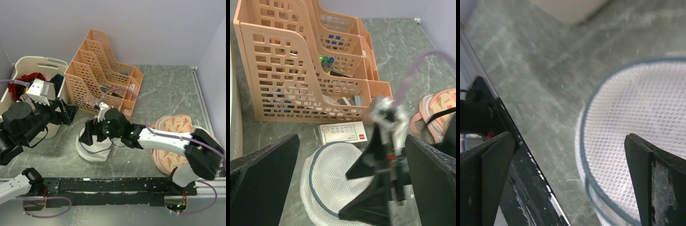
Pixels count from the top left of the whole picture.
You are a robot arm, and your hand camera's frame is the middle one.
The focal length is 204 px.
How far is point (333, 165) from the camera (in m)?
0.429
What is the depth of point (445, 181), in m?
0.082
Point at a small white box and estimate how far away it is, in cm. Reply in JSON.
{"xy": [342, 133], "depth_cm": 48.8}
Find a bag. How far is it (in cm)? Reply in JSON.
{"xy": [349, 186], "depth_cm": 42.4}
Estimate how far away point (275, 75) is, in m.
0.353
